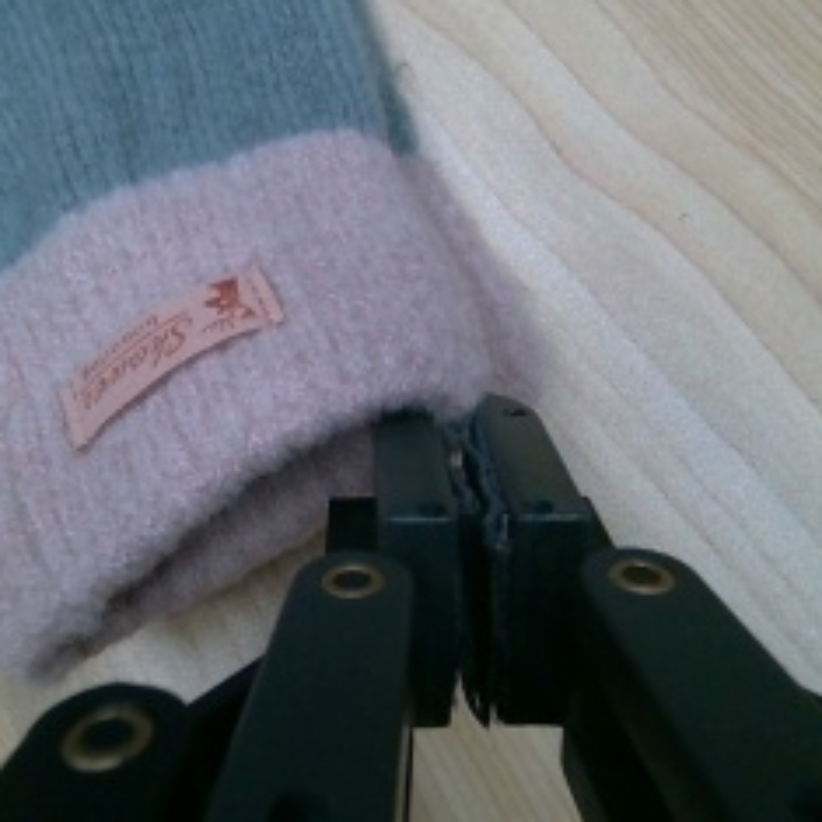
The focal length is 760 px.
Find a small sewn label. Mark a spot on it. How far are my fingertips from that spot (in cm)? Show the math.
Where the fingertips would meet: pixel (443, 460), depth ~ 11.2 cm
Small sewn label: pixel (232, 306), depth ~ 10.9 cm
Forward = object depth - fingertip depth = 10.9 - 11.2 = -0.3 cm
Right of the fingertips ~ -3.0 cm
Down from the fingertips ~ -2.2 cm
Straight-line distance = sqrt(forward**2 + right**2 + down**2) = sqrt((-0.3)**2 + (-3.0)**2 + (-2.2)**2) = 3.7 cm
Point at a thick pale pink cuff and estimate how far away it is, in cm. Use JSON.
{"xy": [89, 536], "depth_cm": 10.3}
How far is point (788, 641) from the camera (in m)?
0.129
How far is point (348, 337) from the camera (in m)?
0.099
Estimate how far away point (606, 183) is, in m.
0.150
